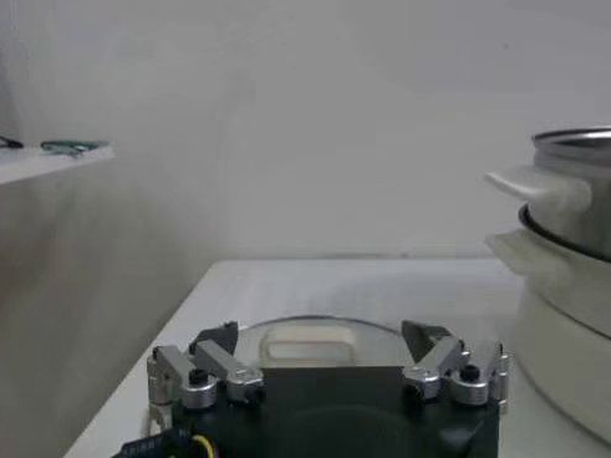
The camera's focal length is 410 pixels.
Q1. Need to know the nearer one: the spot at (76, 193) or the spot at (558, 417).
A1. The spot at (558, 417)

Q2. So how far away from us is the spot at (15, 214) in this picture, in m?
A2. 0.725 m

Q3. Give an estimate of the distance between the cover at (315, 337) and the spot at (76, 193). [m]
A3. 0.570 m

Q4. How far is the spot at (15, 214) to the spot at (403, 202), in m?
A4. 0.686 m

